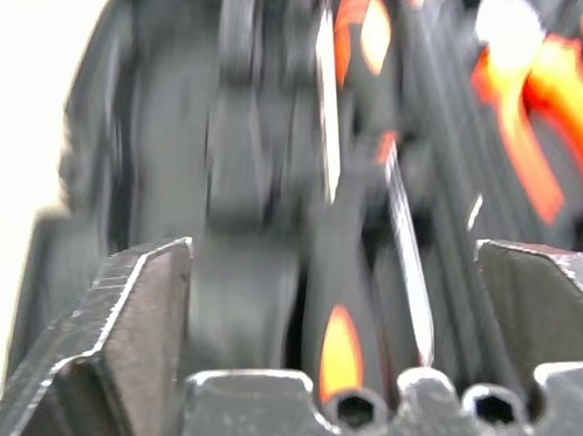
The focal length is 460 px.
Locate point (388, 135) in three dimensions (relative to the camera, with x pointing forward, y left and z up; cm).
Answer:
(18.2, -3.8, 3.2)

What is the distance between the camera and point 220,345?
138 mm

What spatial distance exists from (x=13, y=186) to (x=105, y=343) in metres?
0.167

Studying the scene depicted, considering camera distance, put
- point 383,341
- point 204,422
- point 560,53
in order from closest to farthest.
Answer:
point 204,422
point 383,341
point 560,53

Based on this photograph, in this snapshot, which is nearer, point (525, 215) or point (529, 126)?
point (525, 215)

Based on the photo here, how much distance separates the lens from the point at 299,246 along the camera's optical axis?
0.160 m

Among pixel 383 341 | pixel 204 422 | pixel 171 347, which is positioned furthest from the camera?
pixel 383 341

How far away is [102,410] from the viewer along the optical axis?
6.3 centimetres

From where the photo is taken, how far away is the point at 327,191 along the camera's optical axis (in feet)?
0.547

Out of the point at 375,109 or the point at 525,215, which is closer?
the point at 525,215

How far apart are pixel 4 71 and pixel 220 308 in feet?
0.581

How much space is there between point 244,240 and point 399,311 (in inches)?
2.35

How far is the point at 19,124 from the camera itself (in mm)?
215

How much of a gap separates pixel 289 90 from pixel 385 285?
0.104 meters

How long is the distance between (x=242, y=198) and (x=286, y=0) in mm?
116

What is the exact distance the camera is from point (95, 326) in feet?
0.206

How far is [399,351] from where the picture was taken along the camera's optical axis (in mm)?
142

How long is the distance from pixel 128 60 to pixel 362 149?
11.1 cm

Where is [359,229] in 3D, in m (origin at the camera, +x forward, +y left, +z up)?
(0.157, -0.023, -0.004)

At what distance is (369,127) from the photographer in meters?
0.184

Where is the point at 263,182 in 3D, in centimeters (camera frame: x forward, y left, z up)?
(17.0, 1.0, 1.3)

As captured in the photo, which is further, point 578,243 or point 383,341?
point 578,243

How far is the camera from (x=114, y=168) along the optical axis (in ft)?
0.567
